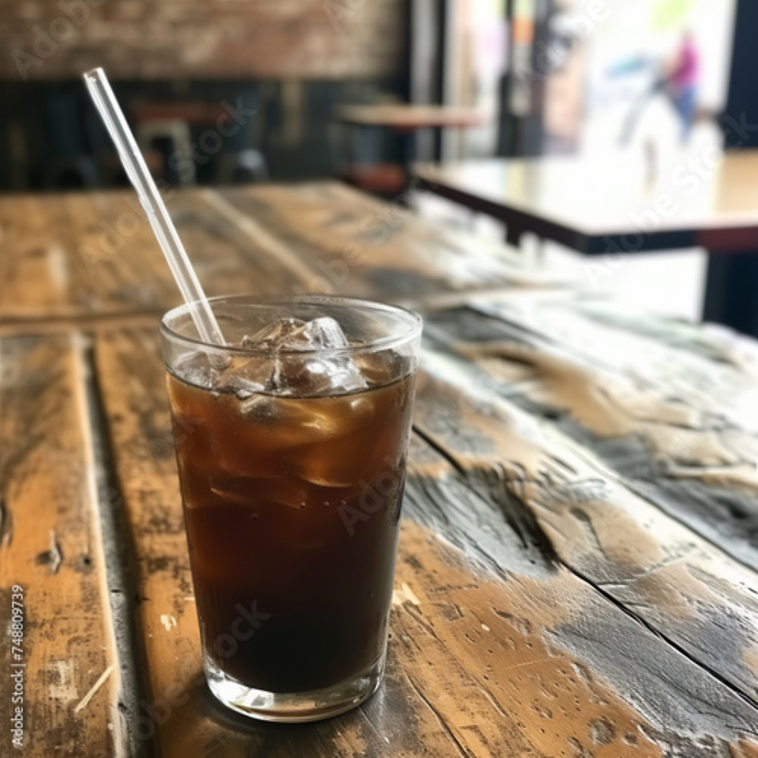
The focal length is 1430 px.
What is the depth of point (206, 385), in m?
0.440
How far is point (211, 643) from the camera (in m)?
0.459
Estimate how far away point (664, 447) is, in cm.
63.7
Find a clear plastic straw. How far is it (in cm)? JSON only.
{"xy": [153, 205], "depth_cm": 46.7}
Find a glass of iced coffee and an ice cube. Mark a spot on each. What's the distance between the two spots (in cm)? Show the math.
Glass of iced coffee: at (291, 493), depth ~ 44.4 cm
Ice cube: at (305, 366), depth ~ 43.3 cm
Offset across the image ~ 4.0 cm
Depth offset = 44.4 - 43.3 = 1.1 cm
Straight-line distance = sqrt(offset across the image**2 + depth offset**2) = sqrt(4.0**2 + 1.1**2) = 4.1 cm
